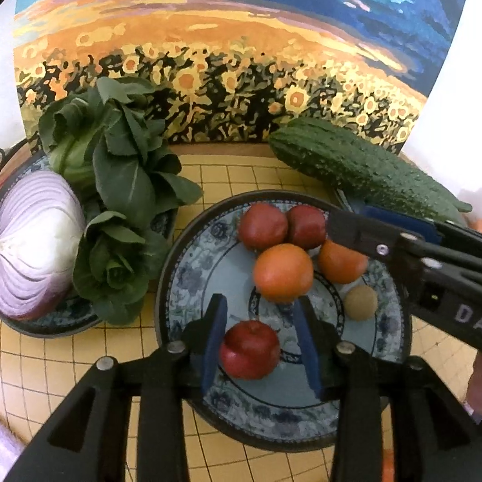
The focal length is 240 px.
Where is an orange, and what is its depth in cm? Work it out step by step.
Pixel: (282, 270)
Endpoints: (257, 288), (309, 257)
Size in the image = √((309 - 257)² + (288 - 257)²) = 61 px
Physical size ≈ 3.4 cm
Distance from the camera = focal length × physical size / size in the image = 240 × 3.4 / 61 = 13.4 cm
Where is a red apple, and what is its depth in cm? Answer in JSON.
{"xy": [250, 348], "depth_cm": 10.6}
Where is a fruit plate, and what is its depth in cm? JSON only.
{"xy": [276, 411], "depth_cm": 10.9}
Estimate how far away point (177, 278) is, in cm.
13.1
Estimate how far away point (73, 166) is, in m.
0.11
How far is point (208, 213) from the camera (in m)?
0.15
